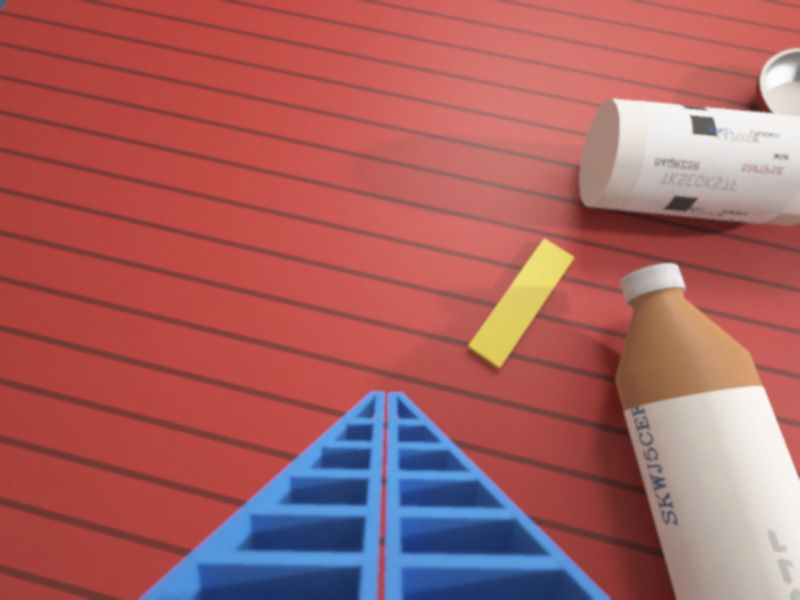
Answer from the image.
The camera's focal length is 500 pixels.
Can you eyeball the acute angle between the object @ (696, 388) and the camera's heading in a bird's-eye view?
around 11 deg
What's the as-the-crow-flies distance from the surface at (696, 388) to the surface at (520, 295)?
around 106 mm
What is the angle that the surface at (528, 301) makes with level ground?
around 0 deg
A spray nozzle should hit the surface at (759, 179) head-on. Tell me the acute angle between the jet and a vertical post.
around 48 deg
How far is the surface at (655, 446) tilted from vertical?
around 19 deg
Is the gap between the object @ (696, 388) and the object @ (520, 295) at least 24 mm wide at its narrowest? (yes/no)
yes
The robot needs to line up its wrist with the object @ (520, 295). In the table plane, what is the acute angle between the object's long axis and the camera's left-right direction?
around 54 deg
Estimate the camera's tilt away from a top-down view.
around 21 deg
